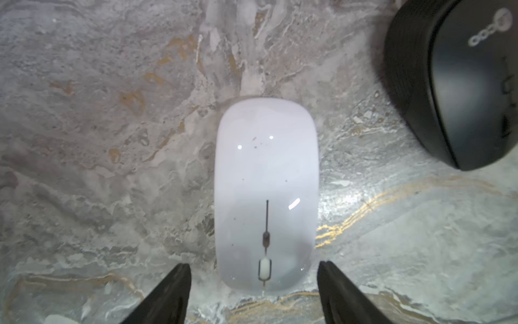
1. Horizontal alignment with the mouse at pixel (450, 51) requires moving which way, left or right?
Right for the mouse at pixel (450, 51).
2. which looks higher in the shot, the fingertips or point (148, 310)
The fingertips are higher in the shot.
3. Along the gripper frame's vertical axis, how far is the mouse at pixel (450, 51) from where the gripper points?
Move the gripper 94mm up.
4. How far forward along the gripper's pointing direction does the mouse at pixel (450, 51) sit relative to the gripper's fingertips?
I'd say 30mm.
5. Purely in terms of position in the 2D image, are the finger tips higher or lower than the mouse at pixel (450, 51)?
The finger tips are lower in the 2D image.
